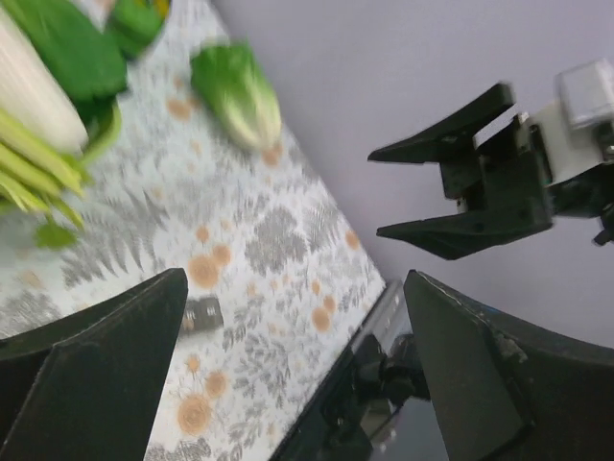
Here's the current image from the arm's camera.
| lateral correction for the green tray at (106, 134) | left |
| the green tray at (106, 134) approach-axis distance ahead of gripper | 244mm |
